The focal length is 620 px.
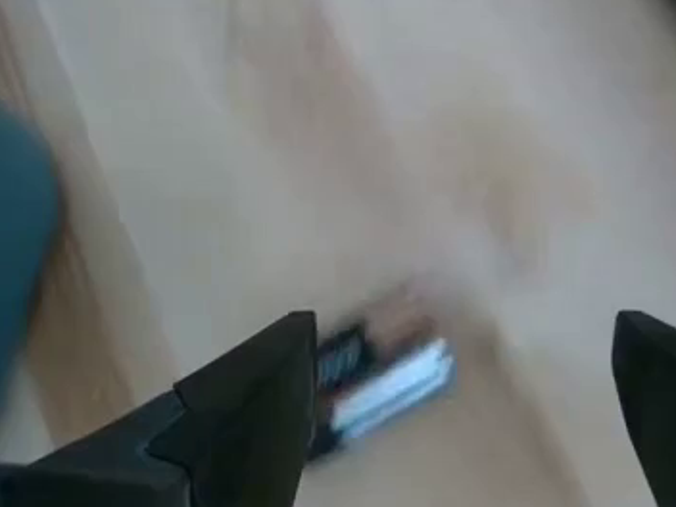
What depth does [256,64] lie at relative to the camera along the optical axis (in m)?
0.20

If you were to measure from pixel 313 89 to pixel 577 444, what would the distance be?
5.12 inches

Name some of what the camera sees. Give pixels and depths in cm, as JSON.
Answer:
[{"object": "lone battery", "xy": [381, 388], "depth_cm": 16.7}]

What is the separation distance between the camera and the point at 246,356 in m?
0.09

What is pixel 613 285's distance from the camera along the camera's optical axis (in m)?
0.17

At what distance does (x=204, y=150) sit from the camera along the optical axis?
199 mm

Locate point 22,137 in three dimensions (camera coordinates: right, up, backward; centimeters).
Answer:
(-8.3, 3.1, -17.2)

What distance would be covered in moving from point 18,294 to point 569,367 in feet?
0.50

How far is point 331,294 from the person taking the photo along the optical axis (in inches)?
7.24

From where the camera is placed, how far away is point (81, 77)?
211 millimetres

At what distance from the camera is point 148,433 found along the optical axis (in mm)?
67

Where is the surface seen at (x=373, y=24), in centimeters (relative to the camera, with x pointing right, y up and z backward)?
(1.1, 7.3, -19.4)

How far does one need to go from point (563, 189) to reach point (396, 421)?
0.270 ft

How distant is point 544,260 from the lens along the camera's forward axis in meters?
0.17

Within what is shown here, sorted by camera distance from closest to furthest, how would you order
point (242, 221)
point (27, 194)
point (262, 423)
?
point (262, 423), point (27, 194), point (242, 221)

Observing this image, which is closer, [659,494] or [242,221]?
[659,494]

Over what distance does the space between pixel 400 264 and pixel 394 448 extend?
5.2 centimetres

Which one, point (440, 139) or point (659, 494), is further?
point (440, 139)
